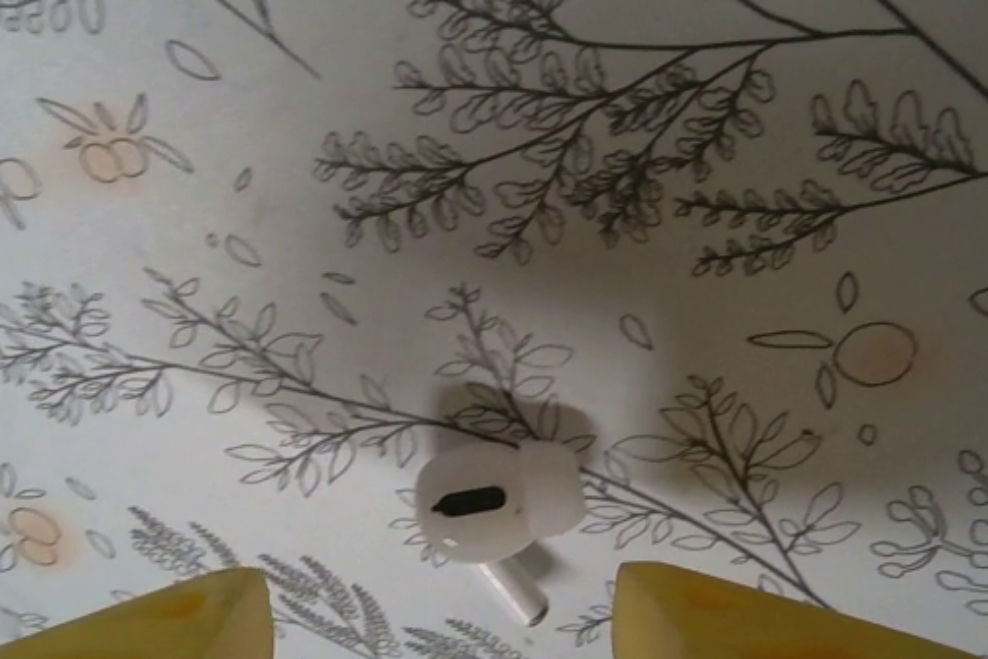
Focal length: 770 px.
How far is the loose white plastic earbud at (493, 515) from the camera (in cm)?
10.0
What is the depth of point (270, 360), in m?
0.105
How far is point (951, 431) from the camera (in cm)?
9.4
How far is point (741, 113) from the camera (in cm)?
8.0
